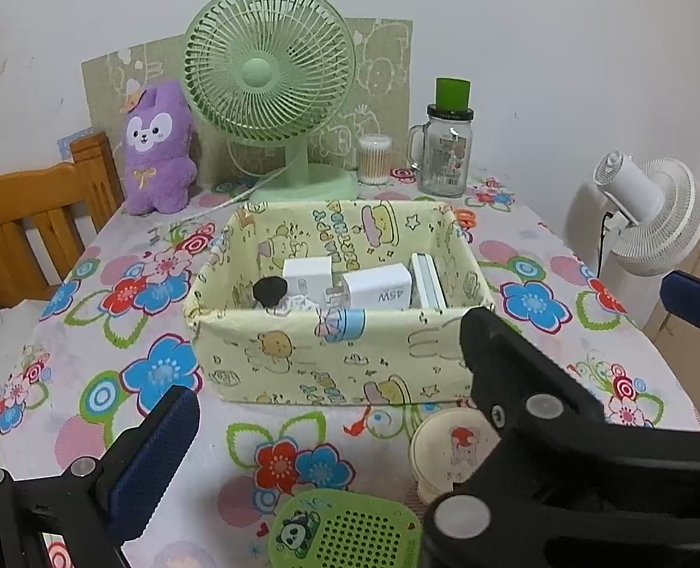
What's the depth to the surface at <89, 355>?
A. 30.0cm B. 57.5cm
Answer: A
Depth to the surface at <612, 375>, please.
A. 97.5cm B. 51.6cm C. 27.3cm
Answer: C
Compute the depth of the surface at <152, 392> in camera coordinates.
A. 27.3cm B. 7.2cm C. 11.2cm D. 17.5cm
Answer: A
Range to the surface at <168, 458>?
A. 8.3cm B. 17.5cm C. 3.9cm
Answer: A
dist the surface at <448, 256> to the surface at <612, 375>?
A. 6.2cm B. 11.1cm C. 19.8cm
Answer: C
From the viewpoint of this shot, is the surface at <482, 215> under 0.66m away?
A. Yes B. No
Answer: A
